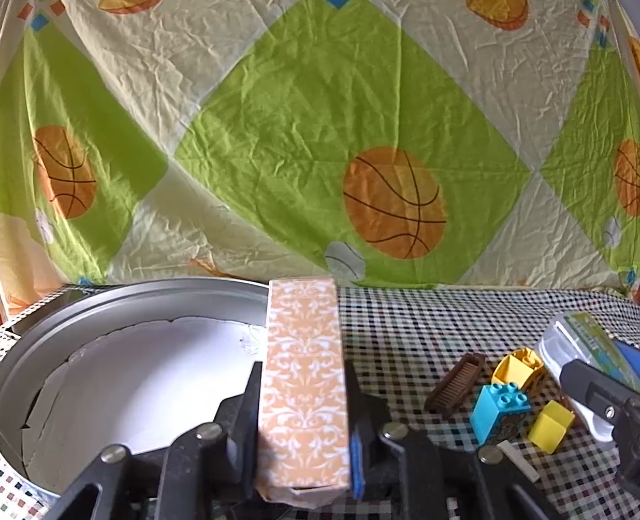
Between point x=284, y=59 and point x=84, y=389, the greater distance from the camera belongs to point x=284, y=59.
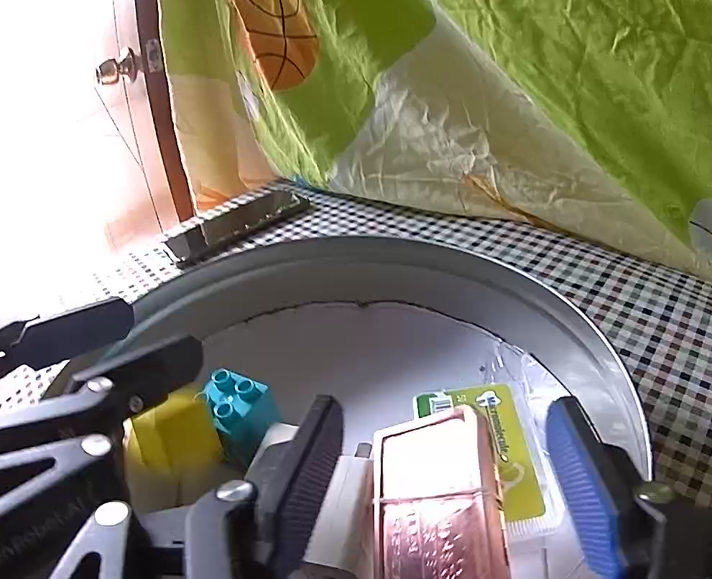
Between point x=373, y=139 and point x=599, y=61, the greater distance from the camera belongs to point x=373, y=139.
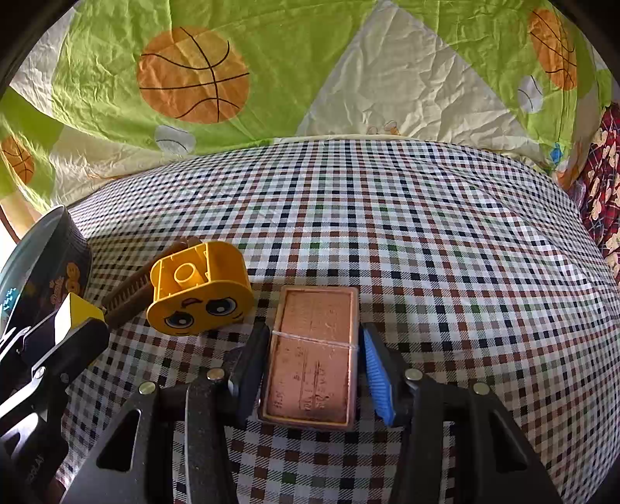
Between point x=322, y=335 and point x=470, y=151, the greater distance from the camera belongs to point x=470, y=151.
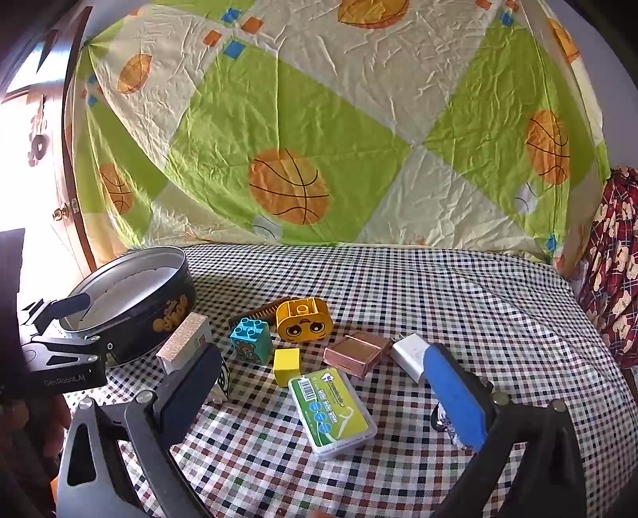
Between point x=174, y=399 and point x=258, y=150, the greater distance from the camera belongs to point x=258, y=150.
